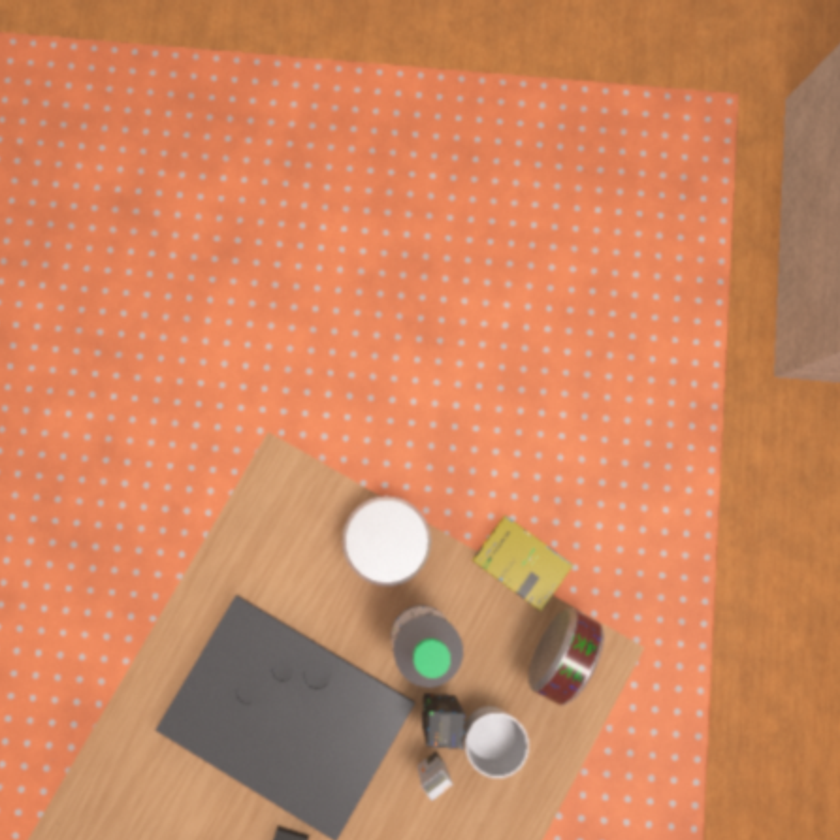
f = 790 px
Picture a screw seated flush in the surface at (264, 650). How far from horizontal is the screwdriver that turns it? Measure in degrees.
90°

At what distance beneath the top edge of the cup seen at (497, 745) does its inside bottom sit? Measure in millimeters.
40 mm

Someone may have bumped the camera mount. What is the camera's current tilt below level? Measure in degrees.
82°

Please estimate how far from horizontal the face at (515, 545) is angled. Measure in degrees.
0°

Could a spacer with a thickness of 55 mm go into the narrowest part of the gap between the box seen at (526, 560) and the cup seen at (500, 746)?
yep

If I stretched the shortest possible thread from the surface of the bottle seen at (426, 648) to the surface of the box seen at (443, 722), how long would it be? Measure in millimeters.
24 mm

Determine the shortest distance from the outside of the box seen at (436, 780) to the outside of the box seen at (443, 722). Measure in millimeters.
23 mm

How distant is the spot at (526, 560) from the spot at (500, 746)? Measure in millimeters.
181 mm

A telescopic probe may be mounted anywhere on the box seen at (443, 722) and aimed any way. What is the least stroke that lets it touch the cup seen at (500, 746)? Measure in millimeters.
7 mm

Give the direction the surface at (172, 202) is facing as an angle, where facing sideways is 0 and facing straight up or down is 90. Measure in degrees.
90°

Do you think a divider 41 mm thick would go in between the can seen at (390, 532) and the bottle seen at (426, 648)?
nope

